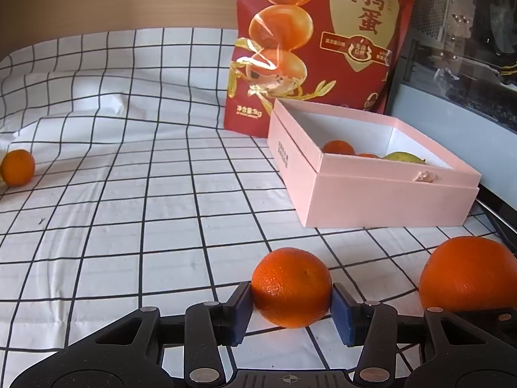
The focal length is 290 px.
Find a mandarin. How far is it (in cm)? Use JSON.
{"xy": [291, 283], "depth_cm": 14.1}
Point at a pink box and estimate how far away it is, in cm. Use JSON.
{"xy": [334, 190], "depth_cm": 22.9}
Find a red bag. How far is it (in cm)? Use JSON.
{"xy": [321, 33], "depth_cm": 33.7}
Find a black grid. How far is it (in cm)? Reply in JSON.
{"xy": [145, 204], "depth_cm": 23.7}
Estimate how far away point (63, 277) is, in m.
0.15
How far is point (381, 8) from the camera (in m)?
0.33
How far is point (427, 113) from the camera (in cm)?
39.1
